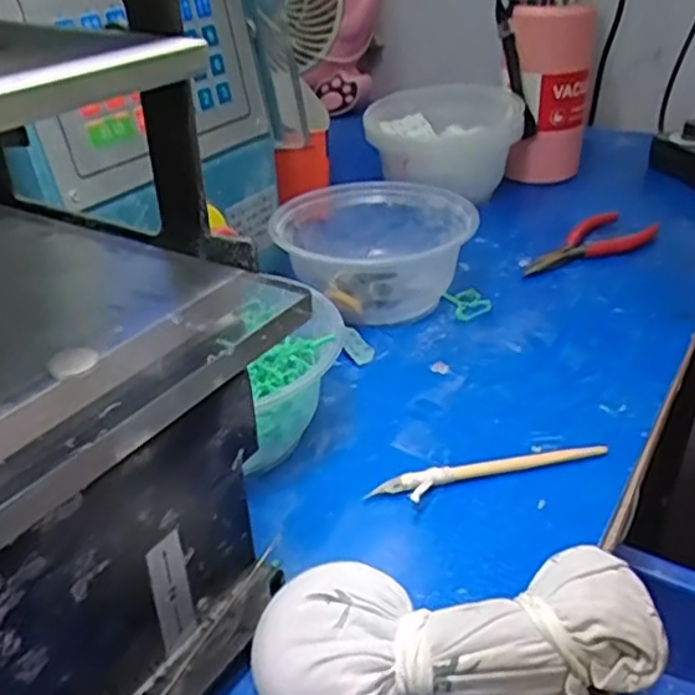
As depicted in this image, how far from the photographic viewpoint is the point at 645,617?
0.25 m

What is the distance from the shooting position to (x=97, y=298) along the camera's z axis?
0.21 meters

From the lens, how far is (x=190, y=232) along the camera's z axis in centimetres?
22.1

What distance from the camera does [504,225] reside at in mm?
663

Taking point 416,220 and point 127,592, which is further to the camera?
point 416,220

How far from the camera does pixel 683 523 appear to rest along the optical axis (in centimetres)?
94.6

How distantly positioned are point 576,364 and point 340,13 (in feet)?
1.89

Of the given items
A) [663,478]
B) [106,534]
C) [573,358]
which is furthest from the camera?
[663,478]

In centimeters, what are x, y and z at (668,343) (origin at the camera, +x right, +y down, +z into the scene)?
(20.0, -0.3, 46.1)

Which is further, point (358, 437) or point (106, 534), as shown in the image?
point (358, 437)

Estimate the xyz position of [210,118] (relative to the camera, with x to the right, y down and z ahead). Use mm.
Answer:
(-81, -135, 437)

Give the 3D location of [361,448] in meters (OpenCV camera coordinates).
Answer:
(0.007, 0.052, 0.379)

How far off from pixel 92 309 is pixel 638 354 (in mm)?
350

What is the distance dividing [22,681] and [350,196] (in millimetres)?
401

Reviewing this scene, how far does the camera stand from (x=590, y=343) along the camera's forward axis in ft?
1.50

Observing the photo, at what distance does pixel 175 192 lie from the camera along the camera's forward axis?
8.54 inches

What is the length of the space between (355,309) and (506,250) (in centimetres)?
17.1

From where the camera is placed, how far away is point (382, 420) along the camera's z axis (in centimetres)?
40.2

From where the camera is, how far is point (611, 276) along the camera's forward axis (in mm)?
526

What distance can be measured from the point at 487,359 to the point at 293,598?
0.23 metres

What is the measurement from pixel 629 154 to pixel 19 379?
2.205 feet

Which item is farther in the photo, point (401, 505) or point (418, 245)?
point (418, 245)

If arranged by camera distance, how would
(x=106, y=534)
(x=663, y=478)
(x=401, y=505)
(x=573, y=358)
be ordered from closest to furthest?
(x=106, y=534) → (x=401, y=505) → (x=573, y=358) → (x=663, y=478)
